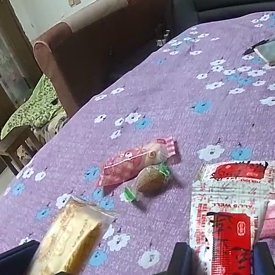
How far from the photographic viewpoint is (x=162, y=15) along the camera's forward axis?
1.71 m

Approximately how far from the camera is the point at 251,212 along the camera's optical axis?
0.12 meters

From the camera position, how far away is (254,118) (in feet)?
0.91

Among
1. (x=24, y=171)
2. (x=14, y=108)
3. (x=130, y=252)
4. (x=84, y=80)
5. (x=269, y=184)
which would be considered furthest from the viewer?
(x=14, y=108)

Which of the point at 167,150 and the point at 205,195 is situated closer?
the point at 205,195

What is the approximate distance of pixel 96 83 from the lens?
4.935 feet

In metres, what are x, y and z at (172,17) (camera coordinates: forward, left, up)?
(1.657, -0.173, 0.769)

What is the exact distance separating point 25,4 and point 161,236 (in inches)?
138.15

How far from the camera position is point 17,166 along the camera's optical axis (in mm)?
1967

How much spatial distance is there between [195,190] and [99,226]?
52 mm

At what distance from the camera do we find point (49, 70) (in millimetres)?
1409

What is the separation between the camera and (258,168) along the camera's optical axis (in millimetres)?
209

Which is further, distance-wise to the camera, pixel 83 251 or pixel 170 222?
pixel 170 222

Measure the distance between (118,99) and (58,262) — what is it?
1.214ft

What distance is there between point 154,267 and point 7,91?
3387 mm

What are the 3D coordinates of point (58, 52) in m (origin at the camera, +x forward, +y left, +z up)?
(1.318, 0.416, 0.426)

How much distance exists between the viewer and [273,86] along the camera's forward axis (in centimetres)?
31.7
